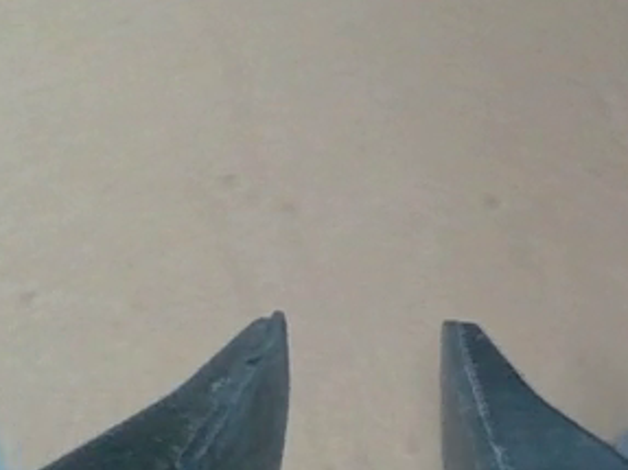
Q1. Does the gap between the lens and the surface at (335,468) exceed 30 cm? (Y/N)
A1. N

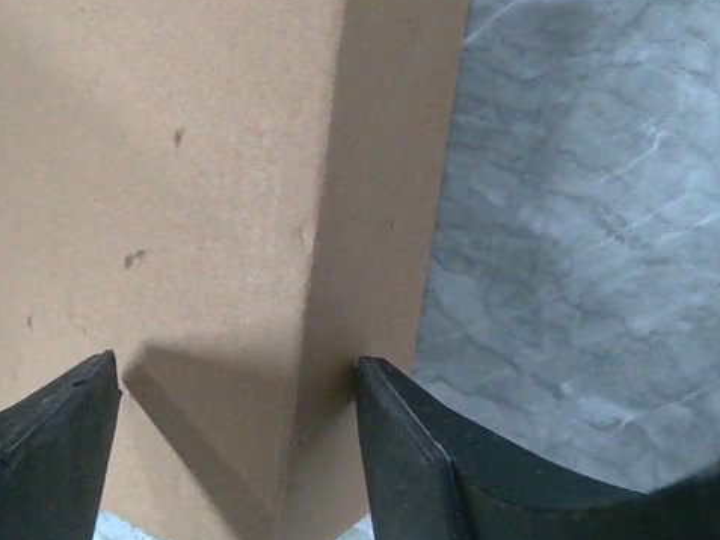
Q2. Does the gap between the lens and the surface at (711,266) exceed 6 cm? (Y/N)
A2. Y

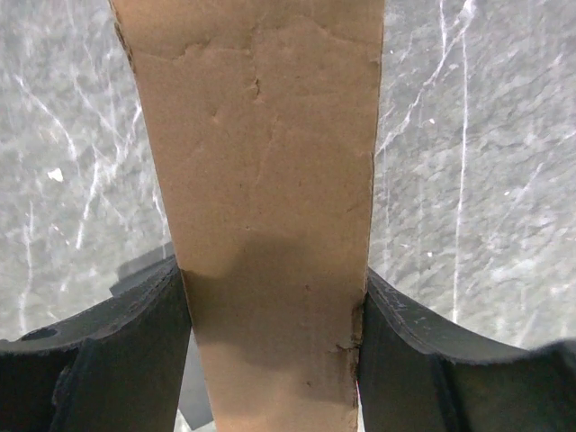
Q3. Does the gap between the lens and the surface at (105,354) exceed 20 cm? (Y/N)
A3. N

